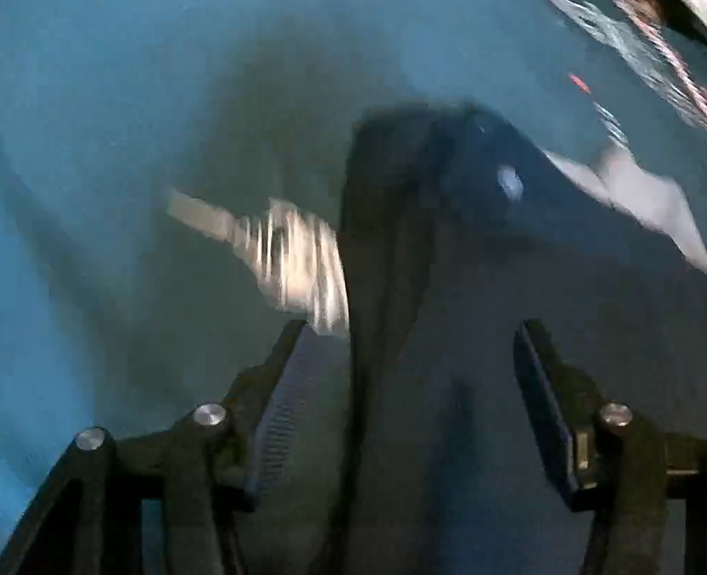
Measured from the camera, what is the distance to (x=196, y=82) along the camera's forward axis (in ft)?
0.516

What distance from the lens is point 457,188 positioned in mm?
177

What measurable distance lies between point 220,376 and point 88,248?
0.192 ft

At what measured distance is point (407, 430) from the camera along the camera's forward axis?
0.425 feet

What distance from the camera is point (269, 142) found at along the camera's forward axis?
163 millimetres

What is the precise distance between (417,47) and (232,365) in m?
0.219

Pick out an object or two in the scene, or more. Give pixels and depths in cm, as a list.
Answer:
- blue patterned bedspread [68, 61]: 13.2 cm
- dark navy garment [488, 377]: 14.4 cm

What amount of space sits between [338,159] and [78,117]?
0.364 ft

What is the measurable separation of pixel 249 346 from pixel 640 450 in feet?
0.354

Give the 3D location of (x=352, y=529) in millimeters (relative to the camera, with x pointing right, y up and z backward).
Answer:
(-3, -73, -113)

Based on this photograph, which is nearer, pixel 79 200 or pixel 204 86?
pixel 79 200

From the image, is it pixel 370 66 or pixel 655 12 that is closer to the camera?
pixel 370 66

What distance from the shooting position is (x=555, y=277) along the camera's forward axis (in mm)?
177

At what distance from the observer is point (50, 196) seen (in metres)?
0.117

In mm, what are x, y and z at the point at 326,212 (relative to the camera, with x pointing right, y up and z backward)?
(-10, 28, -160)

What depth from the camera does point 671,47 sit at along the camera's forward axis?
2.177 ft

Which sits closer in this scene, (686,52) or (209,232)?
(209,232)

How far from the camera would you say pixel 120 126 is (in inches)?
5.36
